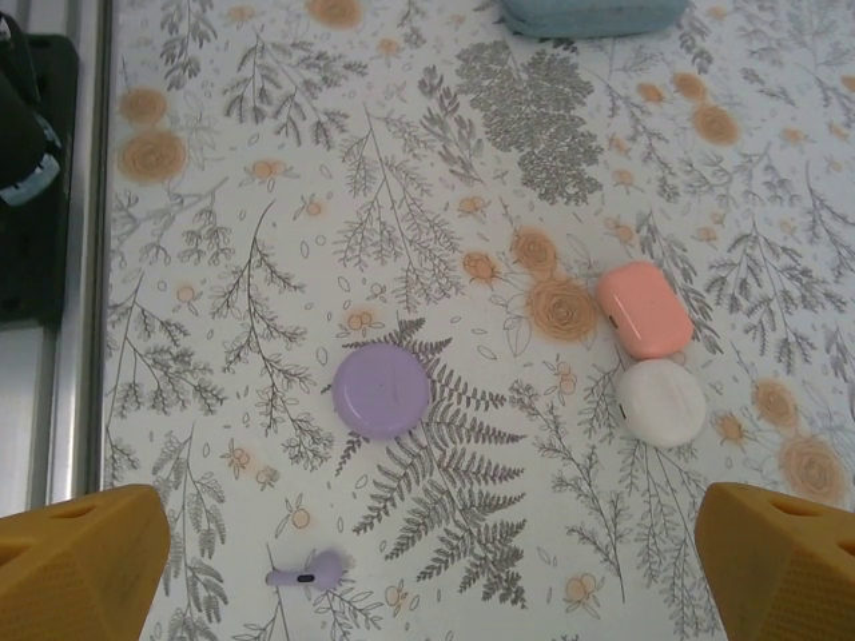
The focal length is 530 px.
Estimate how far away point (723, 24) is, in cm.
46.2
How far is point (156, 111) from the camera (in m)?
0.333
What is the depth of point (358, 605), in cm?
24.3
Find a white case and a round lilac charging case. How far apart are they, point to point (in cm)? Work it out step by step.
White case: at (661, 402), depth ≈ 28.6 cm
Round lilac charging case: at (384, 390), depth ≈ 26.7 cm
Offset across the image ≈ 15.0 cm
Depth offset = 28.6 − 26.7 = 1.9 cm
Straight-line distance = √(offset across the image² + depth offset²) = √(15.0² + 1.9²) = 15.1 cm
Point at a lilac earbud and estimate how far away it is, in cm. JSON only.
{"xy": [309, 576], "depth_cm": 23.2}
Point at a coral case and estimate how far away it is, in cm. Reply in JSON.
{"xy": [644, 307], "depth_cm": 30.8}
